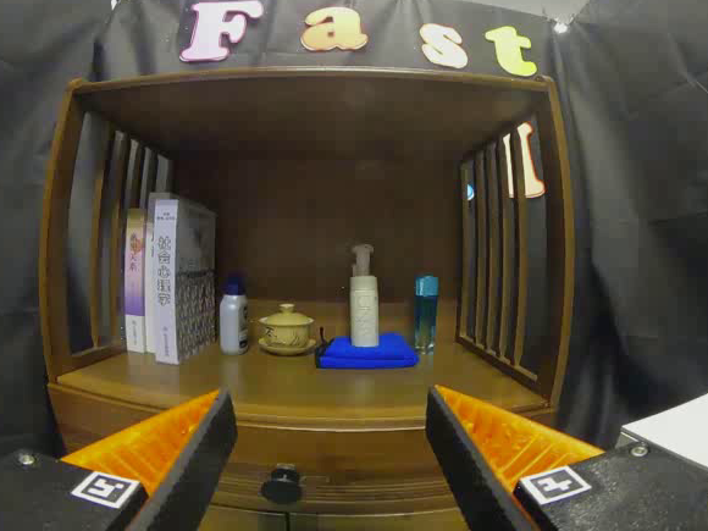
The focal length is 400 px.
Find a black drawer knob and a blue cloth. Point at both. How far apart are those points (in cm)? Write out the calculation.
Black drawer knob: pixel (281, 487), depth ~ 28.6 cm
Blue cloth: pixel (390, 353), depth ~ 51.3 cm
Difference across the image ~ 14.7 cm
Depth difference = 51.3 - 28.6 = 22.7 cm
Total distance = sqrt(difference across the image**2 + depth difference**2) = sqrt(14.7**2 + 22.7**2) = 27.0 cm
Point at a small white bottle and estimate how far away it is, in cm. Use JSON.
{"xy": [361, 283], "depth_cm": 59.5}
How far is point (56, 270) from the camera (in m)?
0.352
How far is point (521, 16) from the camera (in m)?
1.395
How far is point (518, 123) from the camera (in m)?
0.470
